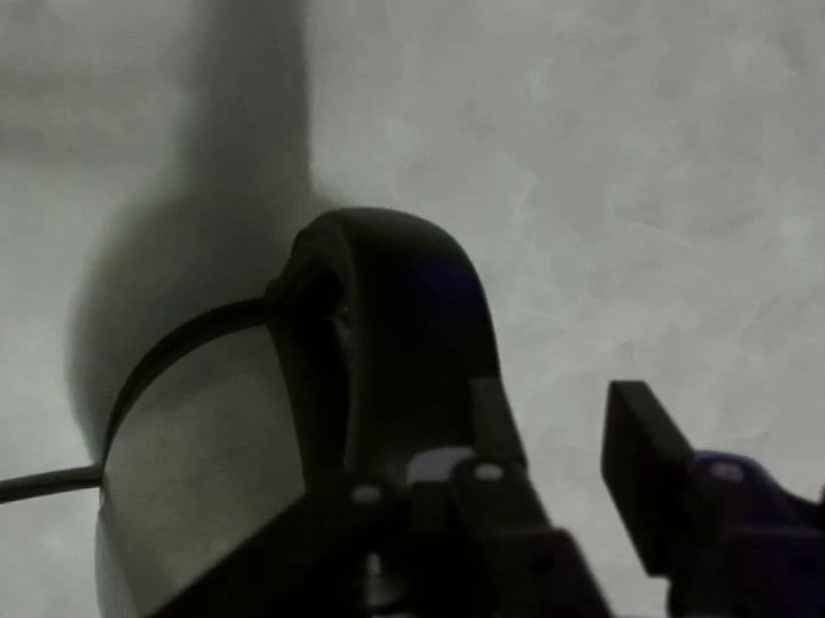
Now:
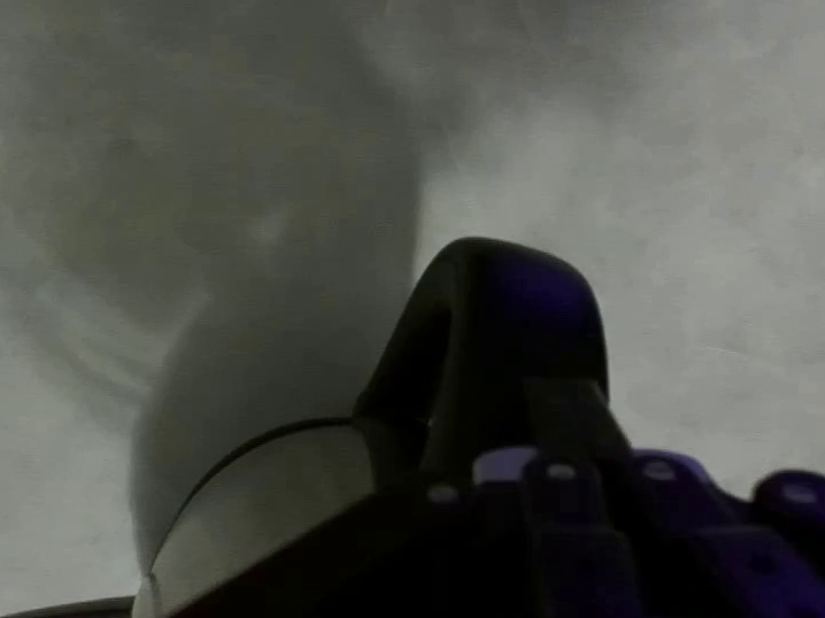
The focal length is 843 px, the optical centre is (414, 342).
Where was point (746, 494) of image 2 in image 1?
[644, 353]
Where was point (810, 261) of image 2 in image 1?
[727, 137]
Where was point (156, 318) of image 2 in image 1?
[83, 198]
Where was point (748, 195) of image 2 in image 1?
[679, 70]
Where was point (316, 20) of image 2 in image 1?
out of view
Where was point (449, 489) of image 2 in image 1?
on the gripper
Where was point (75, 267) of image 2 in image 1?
out of view
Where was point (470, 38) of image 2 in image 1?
out of view
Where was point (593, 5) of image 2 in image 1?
out of view
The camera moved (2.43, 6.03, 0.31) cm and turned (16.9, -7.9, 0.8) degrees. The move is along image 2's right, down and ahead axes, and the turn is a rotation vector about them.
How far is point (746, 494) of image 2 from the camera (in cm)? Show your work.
Same point in image 1: (644, 353)
Lens distortion: small
Without the rotation = (644, 353) rotated by (-16.9, 7.9, -0.8) degrees = (793, 613)
Shift in y = 613 − 494 = 119 px
Pixels from centre = 613 − 342 = 271 px
Depth = (focal length × move down − pixels from centre × move ahead) / shift = (843 × 6.03 − 271 × 0.31) / 119 = (5083.29 − 84.01) / 119 = 4999.28 / 119 = 42.0 cm
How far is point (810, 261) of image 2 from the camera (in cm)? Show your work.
Same point in image 1: (727, 137)
Lens distortion: small
Without the rotation = (727, 137) rotated by (-16.9, 7.9, -0.8) degrees = (855, 380)
Shift in y = 380 − 261 = 119 px
Pixels from centre = 380 − 342 = 38 px
Depth = (focal length × move down − pixels from centre × move ahead) / shift = (843 × 6.03 − 38 × 0.31) / 119 = (5083.29 − 11.78) / 119 = 5071.51 / 119 = 42.6 cm
